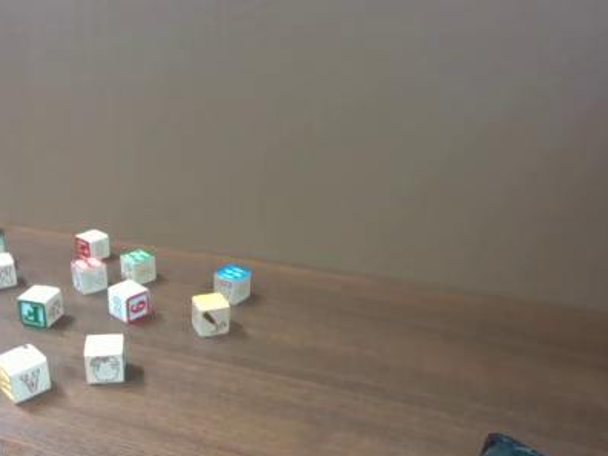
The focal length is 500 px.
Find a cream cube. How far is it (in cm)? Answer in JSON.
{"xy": [22, 363], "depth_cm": 38.4}
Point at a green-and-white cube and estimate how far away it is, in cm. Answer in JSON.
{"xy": [39, 301], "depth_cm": 47.6}
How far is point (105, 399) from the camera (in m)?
0.393
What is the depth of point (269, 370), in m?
0.438
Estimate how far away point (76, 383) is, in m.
0.409
